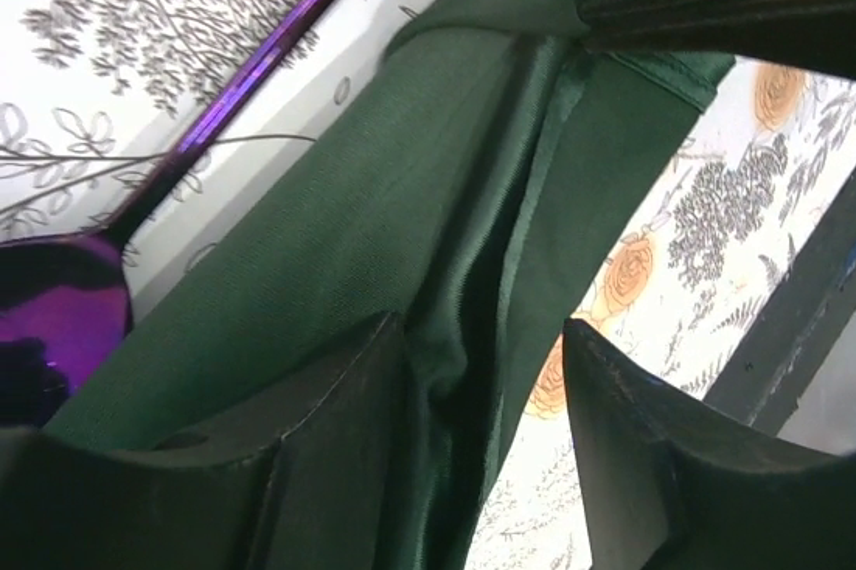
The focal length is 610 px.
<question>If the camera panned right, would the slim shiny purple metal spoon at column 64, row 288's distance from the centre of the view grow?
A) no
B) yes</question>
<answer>B</answer>
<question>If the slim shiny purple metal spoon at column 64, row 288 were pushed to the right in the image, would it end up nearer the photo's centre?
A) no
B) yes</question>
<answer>B</answer>
